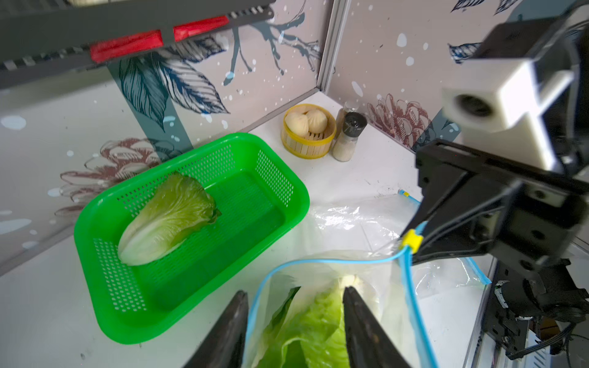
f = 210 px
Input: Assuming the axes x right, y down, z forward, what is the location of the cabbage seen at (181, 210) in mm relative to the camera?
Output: [-210, 53, 387]
